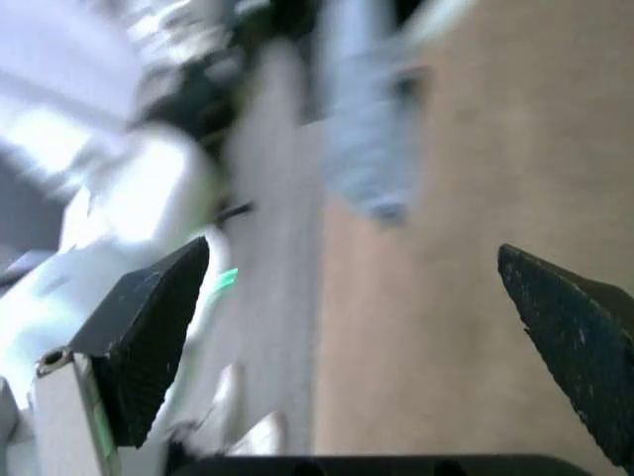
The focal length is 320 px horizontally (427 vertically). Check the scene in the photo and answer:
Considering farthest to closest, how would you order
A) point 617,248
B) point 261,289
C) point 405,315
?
point 261,289, point 405,315, point 617,248

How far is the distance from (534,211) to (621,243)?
95 mm

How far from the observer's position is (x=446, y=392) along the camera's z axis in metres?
0.494

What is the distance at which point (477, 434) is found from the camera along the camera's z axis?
45.0 cm

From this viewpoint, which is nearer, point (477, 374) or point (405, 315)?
point (477, 374)

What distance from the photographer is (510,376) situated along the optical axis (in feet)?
1.416

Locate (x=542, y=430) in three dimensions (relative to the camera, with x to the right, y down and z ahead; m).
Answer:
(0.288, 0.178, 0.395)

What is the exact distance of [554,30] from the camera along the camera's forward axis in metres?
0.464

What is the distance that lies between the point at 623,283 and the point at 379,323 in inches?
13.74

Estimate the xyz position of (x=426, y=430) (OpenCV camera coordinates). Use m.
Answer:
(0.182, 0.227, 0.508)

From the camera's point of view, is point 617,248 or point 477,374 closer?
point 617,248

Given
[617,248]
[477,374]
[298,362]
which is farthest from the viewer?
[298,362]

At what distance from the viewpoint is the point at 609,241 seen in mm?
375

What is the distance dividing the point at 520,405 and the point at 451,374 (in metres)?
0.097

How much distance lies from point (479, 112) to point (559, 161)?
0.138 m

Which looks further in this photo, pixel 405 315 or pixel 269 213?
pixel 269 213

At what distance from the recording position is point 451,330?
504mm

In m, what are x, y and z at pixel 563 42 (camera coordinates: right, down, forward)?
(0.359, -0.213, 0.451)

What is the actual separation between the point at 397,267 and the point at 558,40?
1.154ft

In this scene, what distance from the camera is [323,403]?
0.695m

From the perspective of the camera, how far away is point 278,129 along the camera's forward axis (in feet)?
3.334

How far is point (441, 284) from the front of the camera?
0.529 m

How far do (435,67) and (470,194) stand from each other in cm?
21.9
